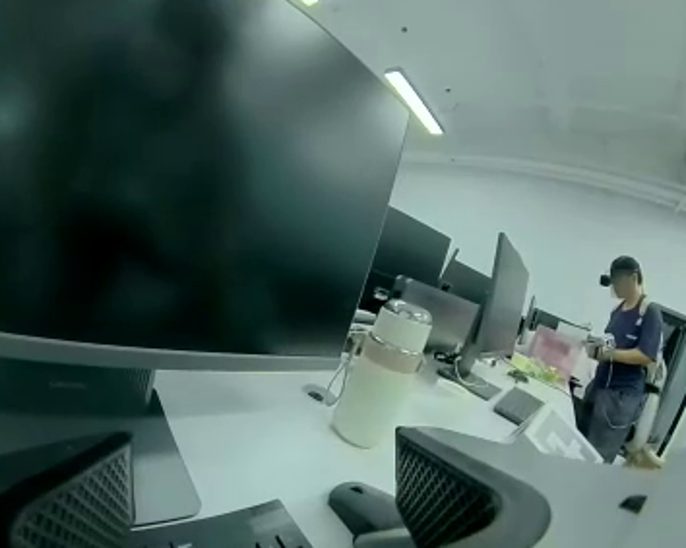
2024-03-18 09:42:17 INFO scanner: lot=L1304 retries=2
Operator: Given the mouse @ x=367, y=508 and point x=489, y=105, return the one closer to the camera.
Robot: The mouse @ x=367, y=508
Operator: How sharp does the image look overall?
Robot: Slightly blurry and soft
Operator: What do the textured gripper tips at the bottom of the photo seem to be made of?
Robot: They seem to be made of dark plastic or rubber.
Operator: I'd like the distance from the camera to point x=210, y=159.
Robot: 18.2 centimeters
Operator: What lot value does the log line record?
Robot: The log line records the lot as L1304.
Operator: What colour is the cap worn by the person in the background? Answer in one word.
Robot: Black
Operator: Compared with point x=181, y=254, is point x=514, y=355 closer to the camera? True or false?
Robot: False
